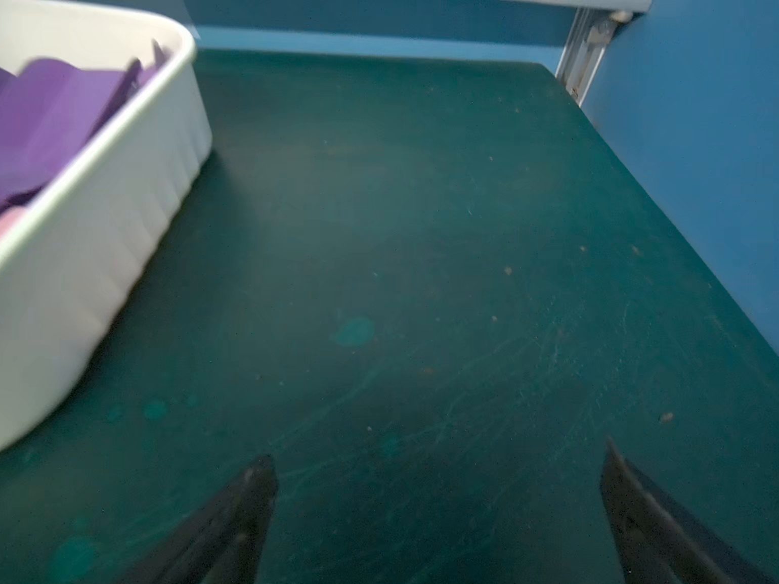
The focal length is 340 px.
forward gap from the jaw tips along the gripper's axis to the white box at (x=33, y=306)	3.1 centimetres
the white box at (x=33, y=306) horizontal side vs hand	Left
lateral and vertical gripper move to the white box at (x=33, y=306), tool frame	Left by 12.9 centimetres, then up by 3.4 centimetres
